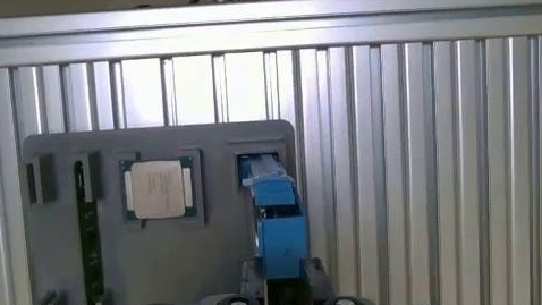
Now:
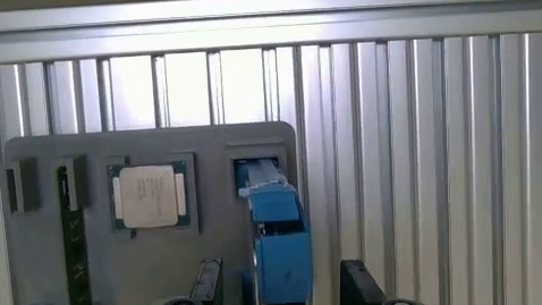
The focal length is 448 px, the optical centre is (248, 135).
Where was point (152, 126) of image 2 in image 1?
[161, 124]
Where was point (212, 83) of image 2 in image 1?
[217, 84]
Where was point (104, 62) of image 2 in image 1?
[116, 65]
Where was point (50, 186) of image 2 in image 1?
[66, 180]
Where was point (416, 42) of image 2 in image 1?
[407, 46]
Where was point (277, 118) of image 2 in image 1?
[277, 116]
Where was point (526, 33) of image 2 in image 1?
[510, 37]
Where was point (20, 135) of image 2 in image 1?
[38, 133]
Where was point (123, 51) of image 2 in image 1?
[133, 54]
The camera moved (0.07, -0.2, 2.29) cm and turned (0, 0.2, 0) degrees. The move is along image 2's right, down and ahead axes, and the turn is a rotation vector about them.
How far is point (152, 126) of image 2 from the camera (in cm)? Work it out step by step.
Match in image 1: (161, 124)
Lens distortion: small
With the camera's turn undone = (161, 124) rotated by (0, -0.2, 0) degrees = (159, 124)
Shift in x = 159 - 152 = 7 px, too small to triangulate
Depth by eye ≈ 31.8 cm
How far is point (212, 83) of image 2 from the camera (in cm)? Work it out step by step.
Match in image 1: (217, 84)
Lens distortion: small
With the camera's turn undone = (217, 84) rotated by (0, -0.2, 0) degrees = (215, 84)
Shift in x = 215 - 212 = 3 px, too small to triangulate
Depth by eye ≈ 31.8 cm
